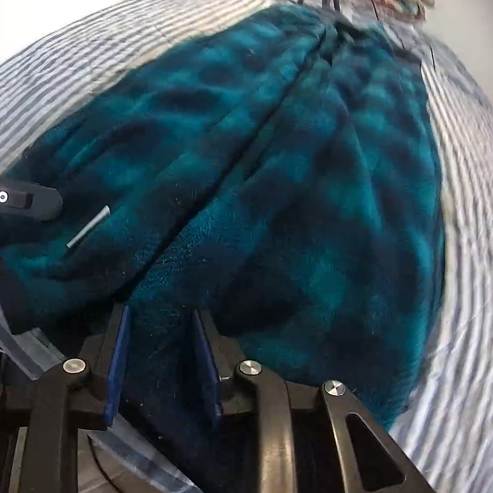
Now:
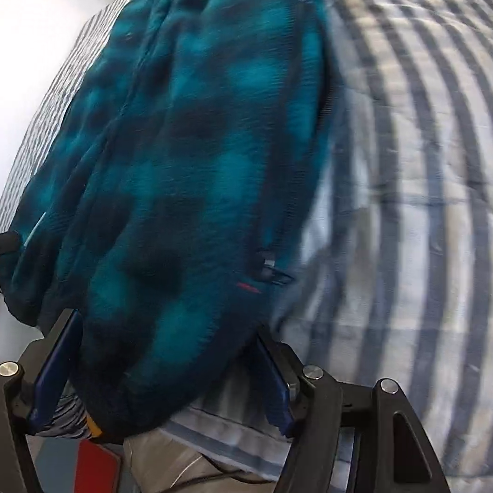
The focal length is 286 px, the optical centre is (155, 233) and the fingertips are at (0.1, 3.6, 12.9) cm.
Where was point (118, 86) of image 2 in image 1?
[228, 96]
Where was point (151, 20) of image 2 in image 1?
[285, 63]
